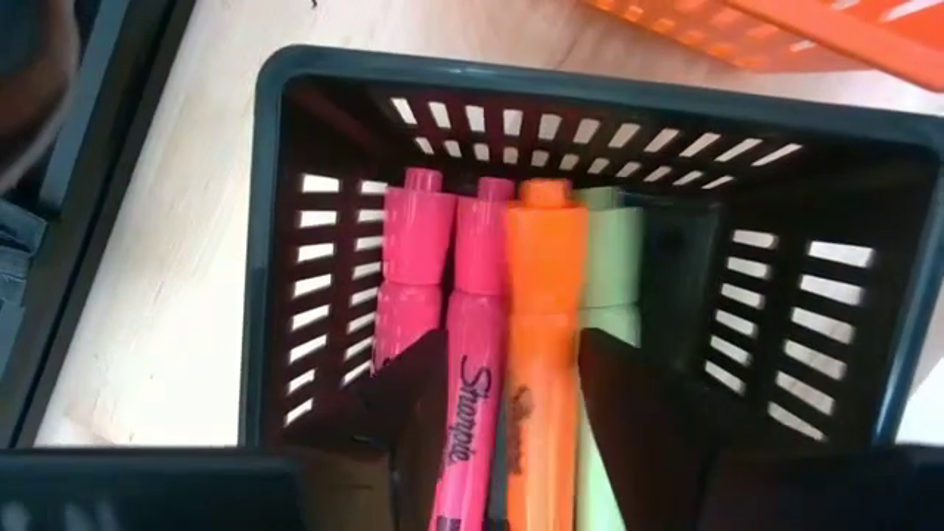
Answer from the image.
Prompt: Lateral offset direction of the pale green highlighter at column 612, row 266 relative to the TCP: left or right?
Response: Going by the photo, right.

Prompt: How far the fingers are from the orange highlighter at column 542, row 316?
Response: It measures 14 millimetres.

